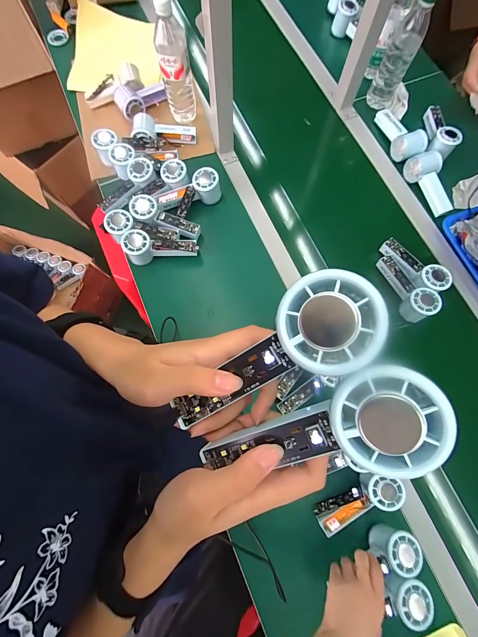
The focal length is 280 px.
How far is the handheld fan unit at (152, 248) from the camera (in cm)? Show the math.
Edge pixels: (120, 239), (196, 256)
Real span: about 16.8 cm
Span in pixels = sqrt((196 - 120)^2 + (256 - 239)^2) = 78 px
Depth = focal length * real span / span in pixels = 280 * 16.8 / 78 = 60.3 cm
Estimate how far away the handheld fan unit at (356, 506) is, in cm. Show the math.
Edge pixels: (316, 517), (402, 483)
Real span: about 16.0 cm
Span in pixels = sqrt((402 - 316)^2 + (517 - 483)^2) = 92 px
Depth = focal length * real span / span in pixels = 280 * 16.0 / 92 = 48.7 cm
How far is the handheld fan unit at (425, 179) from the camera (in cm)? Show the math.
Edge pixels: (422, 152), (436, 217)
Real span: about 15.5 cm
Span in pixels = sqrt((436 - 422)^2 + (217 - 152)^2) = 66 px
Depth = focal length * real span / span in pixels = 280 * 15.5 / 66 = 65.8 cm
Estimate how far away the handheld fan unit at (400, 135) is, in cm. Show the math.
Edge pixels: (385, 109), (409, 158)
Real span: about 13.5 cm
Span in pixels = sqrt((409 - 385)^2 + (158 - 109)^2) = 55 px
Depth = focal length * real span / span in pixels = 280 * 13.5 / 55 = 68.7 cm
